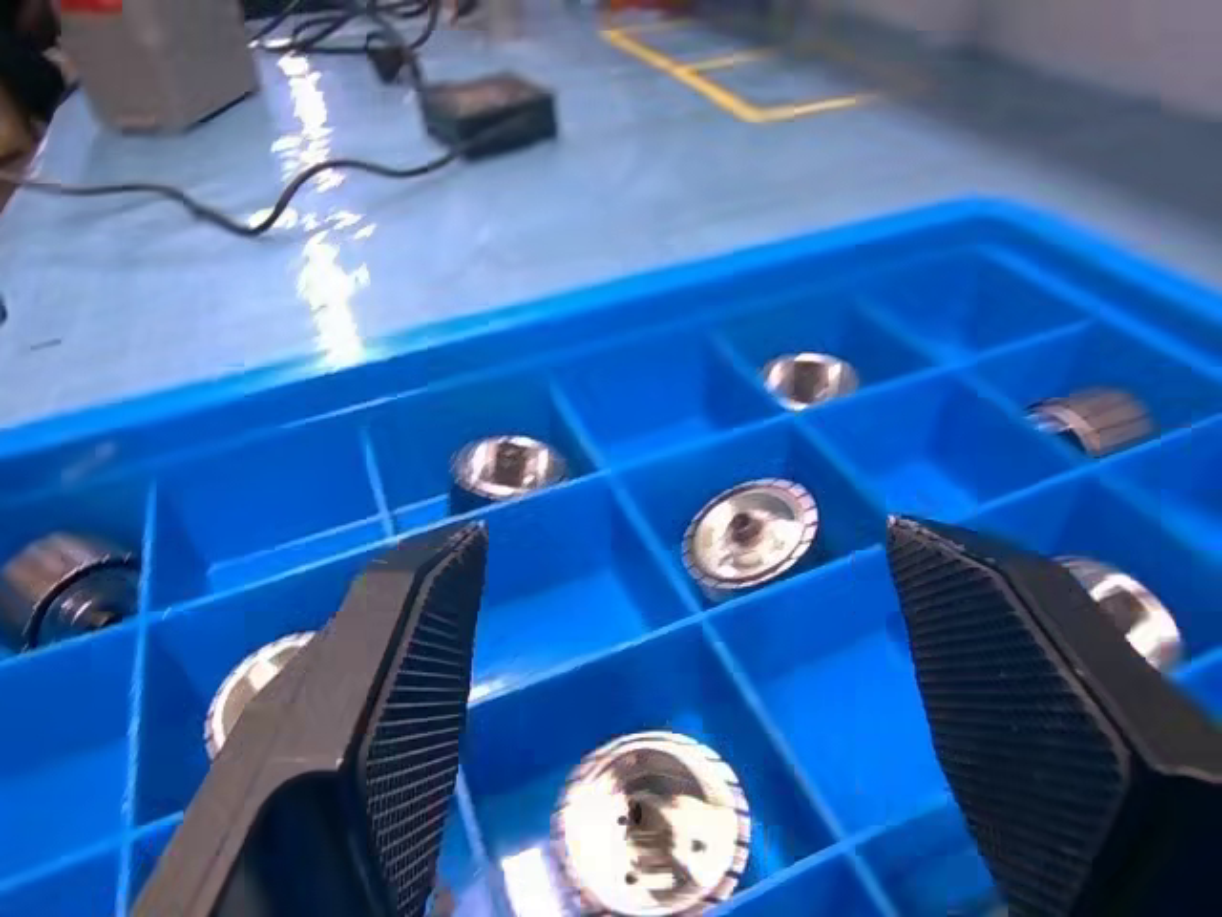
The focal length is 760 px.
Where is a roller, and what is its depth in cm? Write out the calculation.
Position in the image: (650, 833)
Edges: (550, 823), (749, 823)
Size in pixels = 749 − 550 = 199 px
Actual size ≈ 3.9 cm
Depth = focal length × actual size ÷ size in pixels = 760 × 3.9 ÷ 199 = 14.9 cm
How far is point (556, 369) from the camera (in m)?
0.220
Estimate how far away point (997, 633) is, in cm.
7.6
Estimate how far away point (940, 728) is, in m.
0.089
